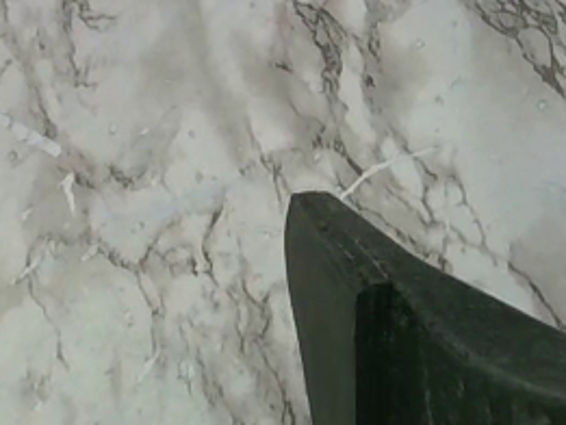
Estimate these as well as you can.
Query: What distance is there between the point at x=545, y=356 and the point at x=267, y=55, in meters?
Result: I'd say 0.267 meters.
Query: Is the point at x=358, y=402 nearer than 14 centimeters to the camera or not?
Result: yes
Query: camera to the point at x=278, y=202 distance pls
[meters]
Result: I'd estimate 0.324 meters.
